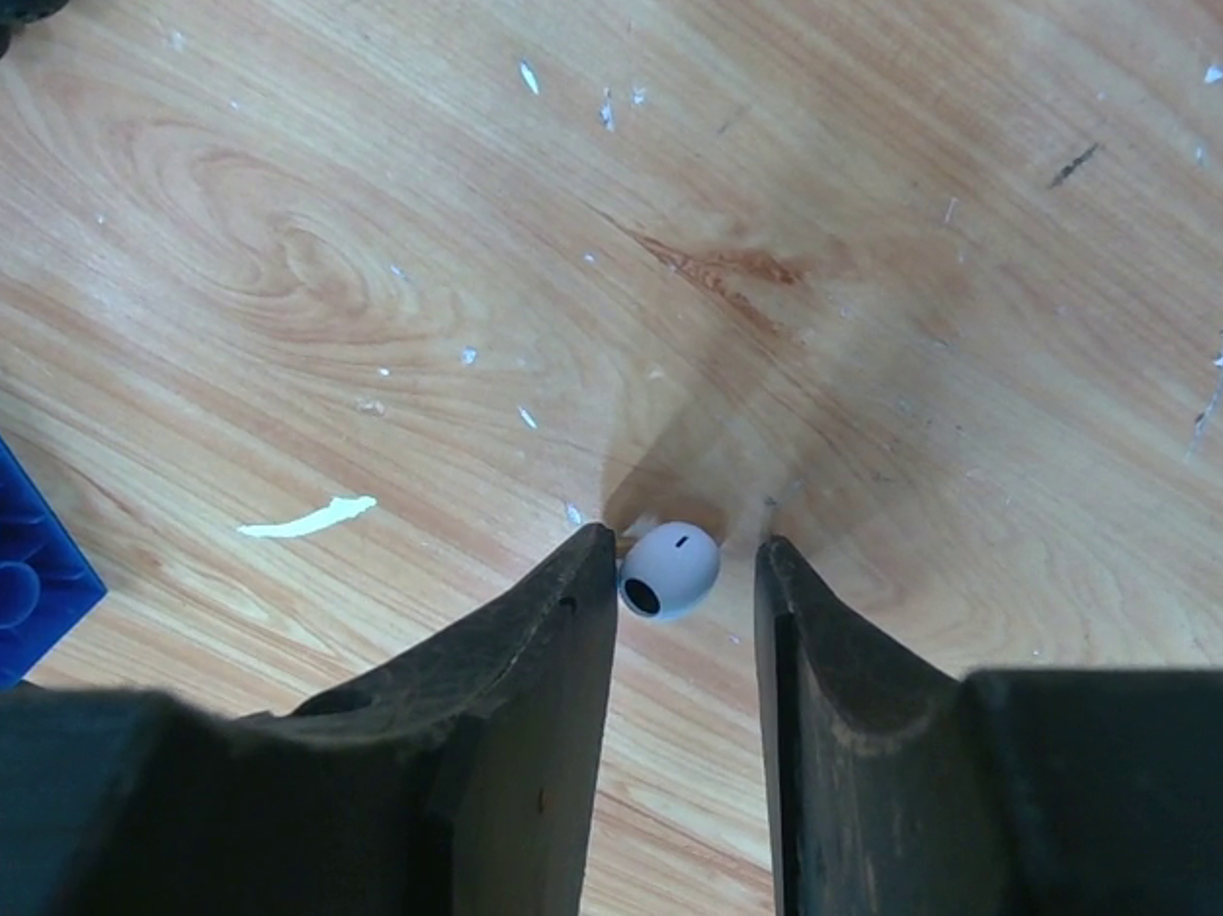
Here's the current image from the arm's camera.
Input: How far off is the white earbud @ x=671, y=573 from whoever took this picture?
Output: about 0.15 m
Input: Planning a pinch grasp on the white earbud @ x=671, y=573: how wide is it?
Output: about 0.02 m
